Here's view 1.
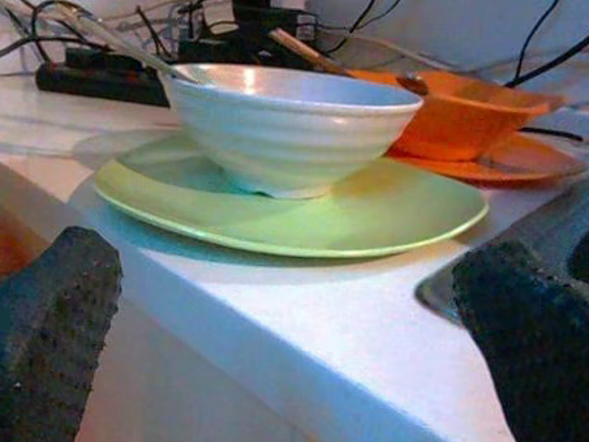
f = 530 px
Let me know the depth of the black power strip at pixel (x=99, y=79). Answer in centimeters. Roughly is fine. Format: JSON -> {"estimate_cm": 57}
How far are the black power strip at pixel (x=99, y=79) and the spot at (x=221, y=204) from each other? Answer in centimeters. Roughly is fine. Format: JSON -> {"estimate_cm": 36}
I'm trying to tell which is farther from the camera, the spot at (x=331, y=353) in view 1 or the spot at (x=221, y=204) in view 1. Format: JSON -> {"estimate": "spot at (x=221, y=204) in view 1"}
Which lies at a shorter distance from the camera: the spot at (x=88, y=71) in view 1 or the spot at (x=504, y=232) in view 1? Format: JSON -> {"estimate": "spot at (x=504, y=232) in view 1"}
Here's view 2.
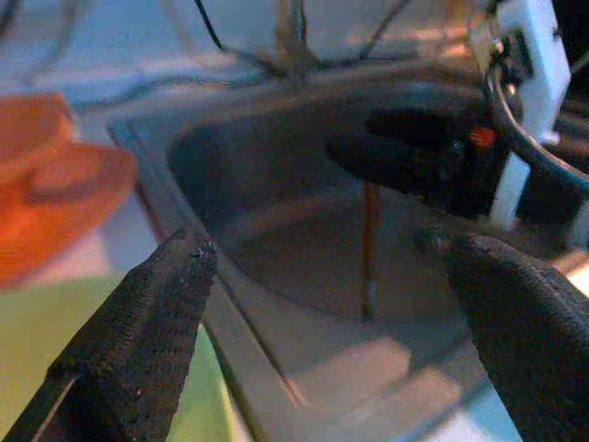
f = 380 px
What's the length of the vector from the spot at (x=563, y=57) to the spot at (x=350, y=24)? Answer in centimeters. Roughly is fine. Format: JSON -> {"estimate_cm": 47}
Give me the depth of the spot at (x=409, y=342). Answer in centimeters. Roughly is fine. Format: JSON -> {"estimate_cm": 18}
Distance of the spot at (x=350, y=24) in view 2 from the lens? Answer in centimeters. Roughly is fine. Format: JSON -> {"estimate_cm": 56}
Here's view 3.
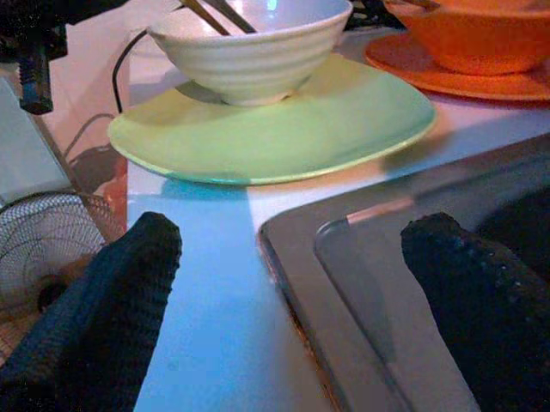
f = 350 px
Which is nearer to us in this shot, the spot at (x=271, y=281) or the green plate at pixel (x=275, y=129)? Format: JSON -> {"estimate": "spot at (x=271, y=281)"}
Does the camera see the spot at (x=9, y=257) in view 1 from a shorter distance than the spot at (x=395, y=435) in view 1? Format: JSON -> {"estimate": false}
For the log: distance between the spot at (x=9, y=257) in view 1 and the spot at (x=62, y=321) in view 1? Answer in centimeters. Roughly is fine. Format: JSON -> {"estimate_cm": 35}
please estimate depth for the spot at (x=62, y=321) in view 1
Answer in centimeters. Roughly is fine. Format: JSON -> {"estimate_cm": 7}
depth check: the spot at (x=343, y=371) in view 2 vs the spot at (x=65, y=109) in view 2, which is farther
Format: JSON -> {"estimate": "spot at (x=65, y=109) in view 2"}
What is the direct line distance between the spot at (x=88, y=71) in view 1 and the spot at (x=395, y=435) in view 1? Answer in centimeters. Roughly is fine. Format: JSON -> {"estimate_cm": 55}
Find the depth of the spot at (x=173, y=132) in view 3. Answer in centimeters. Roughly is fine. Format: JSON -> {"estimate_cm": 24}
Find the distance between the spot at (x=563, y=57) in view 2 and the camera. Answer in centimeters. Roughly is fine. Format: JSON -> {"estimate_cm": 16}
